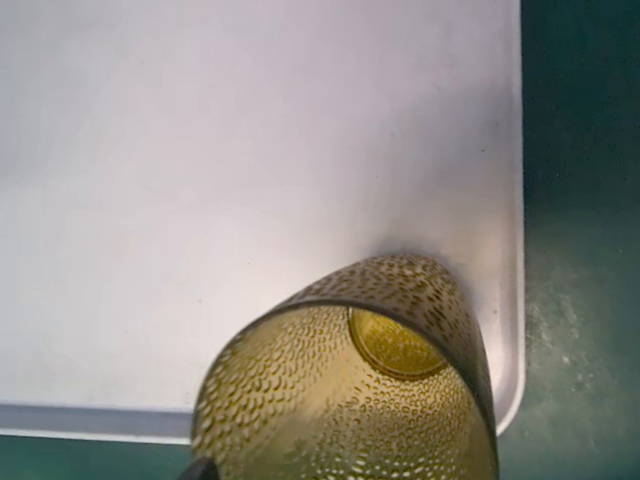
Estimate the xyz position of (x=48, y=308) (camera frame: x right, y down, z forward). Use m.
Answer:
(-0.123, 0.028, 0.279)

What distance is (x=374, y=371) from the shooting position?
0.717 feet

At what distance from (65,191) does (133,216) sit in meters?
0.04

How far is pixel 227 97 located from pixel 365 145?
0.06 m

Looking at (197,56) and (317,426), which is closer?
(317,426)

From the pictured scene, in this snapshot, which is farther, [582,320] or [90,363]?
[90,363]

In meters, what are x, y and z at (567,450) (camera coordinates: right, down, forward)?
(0.106, 0.084, 0.207)

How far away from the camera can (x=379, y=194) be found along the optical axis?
0.21 meters

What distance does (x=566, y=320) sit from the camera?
0.644ft

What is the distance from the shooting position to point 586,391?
0.652 feet

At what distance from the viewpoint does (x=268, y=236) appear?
0.23m

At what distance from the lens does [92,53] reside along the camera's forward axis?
246 millimetres

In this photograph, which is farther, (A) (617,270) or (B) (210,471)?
(A) (617,270)

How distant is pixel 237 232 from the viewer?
238mm

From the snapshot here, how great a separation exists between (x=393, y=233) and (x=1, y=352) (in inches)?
8.07

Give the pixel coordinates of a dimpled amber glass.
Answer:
(354, 441)

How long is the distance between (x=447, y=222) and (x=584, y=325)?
2.74 inches

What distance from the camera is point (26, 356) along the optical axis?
0.29 m
